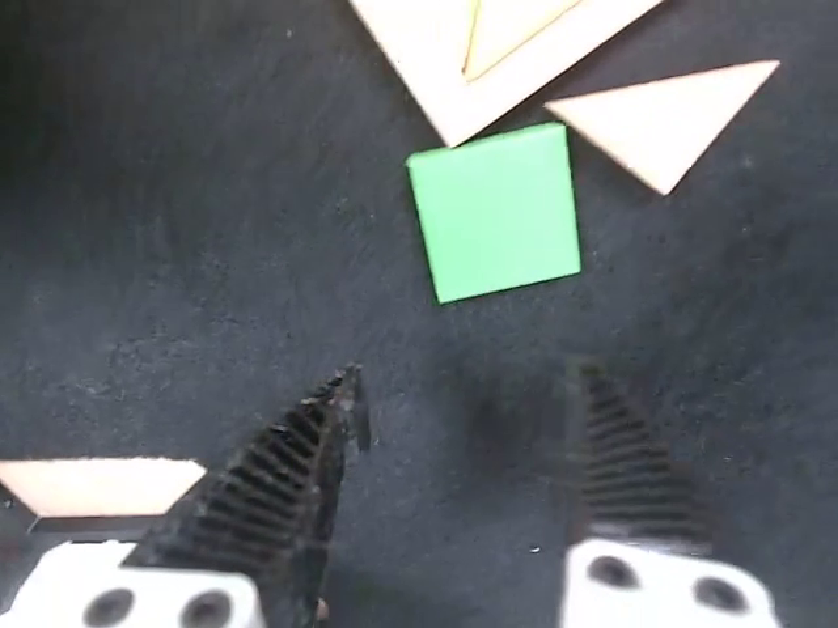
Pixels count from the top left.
Input: Which side of the yellow triangle at (656,127) is the inner side, facing the green square at (495,195), in the image, left or right? Answer in JSON.
Output: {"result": "left"}
Input: When the yellow triangle at (656,127) and the green square at (495,195) are slid together sideways, which edge of the green square at (495,195) makes contact, left or right? Answer in JSON.
Output: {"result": "right"}
